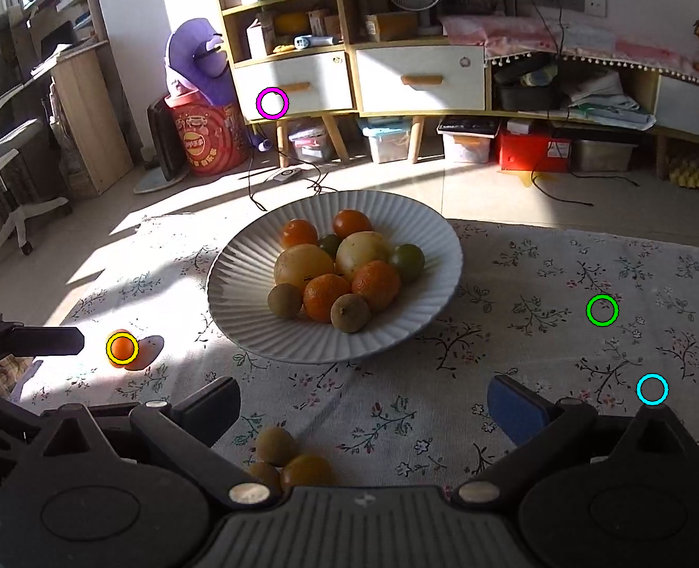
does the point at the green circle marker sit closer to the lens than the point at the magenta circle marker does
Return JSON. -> {"value": true}
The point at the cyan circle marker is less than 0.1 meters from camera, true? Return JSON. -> {"value": false}
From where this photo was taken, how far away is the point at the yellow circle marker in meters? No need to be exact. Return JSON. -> {"value_m": 0.29}
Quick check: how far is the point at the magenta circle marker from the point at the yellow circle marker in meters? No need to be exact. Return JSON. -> {"value_m": 1.00}
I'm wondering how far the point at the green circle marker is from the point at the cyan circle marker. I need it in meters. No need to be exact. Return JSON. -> {"value_m": 0.08}
